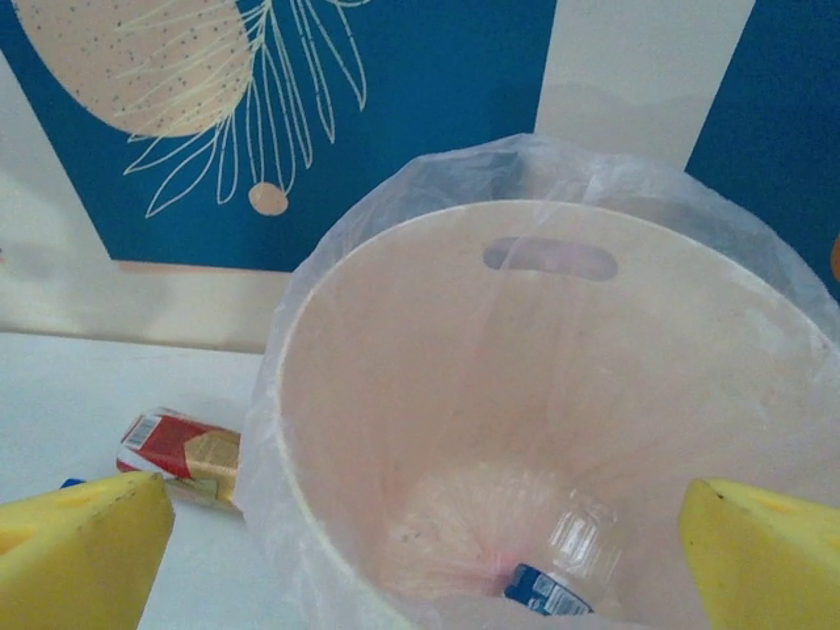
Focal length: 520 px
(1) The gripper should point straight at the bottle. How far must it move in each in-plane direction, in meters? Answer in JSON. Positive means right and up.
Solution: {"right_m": 0.113, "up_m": -0.309}
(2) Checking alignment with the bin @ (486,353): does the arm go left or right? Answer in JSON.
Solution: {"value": "right"}
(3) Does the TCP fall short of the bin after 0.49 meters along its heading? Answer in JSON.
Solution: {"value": false}
